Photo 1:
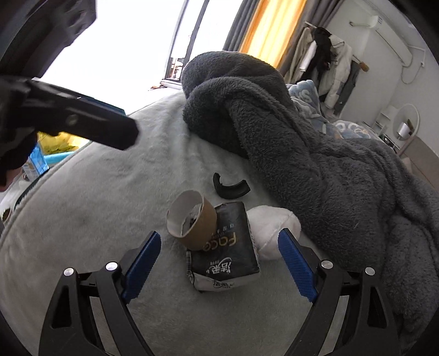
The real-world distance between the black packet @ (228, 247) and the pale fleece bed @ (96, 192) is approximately 14.2 cm.
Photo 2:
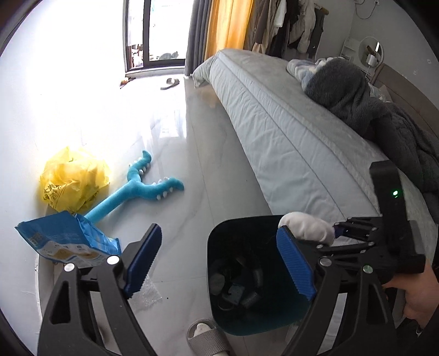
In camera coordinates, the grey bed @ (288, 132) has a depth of 36.2 cm.
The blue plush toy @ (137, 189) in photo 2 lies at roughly 59.7 cm from the camera.
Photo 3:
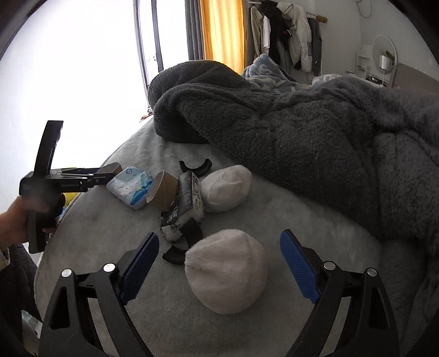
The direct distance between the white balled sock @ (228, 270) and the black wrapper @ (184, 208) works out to 7.0 cm.
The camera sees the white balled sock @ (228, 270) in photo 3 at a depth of 10.8 cm.
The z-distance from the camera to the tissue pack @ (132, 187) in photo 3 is 21.4 cm.
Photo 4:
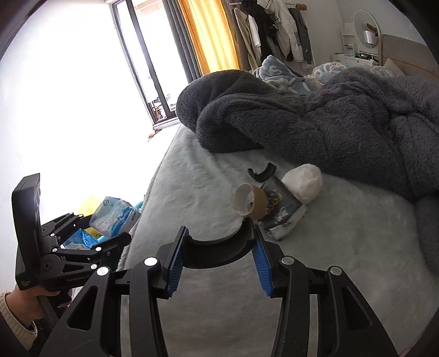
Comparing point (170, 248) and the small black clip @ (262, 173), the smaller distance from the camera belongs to point (170, 248).
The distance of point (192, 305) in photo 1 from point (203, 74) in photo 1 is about 36.5 cm.
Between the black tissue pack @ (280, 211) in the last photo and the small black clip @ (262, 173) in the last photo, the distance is 11.3 cm.
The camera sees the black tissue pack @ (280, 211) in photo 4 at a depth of 18.2 cm.
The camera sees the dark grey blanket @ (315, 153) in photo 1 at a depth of 24.9 cm.
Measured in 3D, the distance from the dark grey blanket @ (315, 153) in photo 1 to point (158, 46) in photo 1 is 212.9 cm.
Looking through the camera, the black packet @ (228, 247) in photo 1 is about 12.1 cm away.
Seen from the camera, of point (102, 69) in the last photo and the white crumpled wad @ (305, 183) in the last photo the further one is point (102, 69) in the last photo.
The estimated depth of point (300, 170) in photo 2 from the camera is 32.4 cm.
